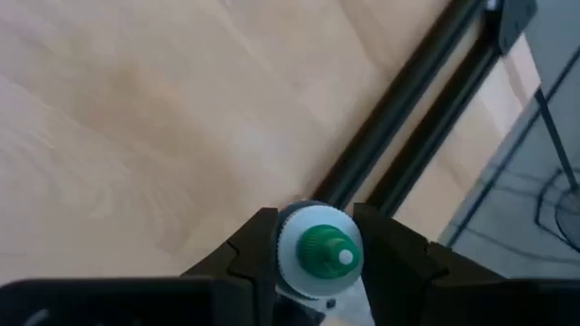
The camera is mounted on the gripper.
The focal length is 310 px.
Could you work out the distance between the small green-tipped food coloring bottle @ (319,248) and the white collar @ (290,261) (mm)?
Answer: 9
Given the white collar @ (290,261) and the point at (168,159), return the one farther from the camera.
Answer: point at (168,159)
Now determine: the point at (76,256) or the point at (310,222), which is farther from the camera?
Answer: point at (76,256)
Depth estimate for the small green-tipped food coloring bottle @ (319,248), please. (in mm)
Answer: 80
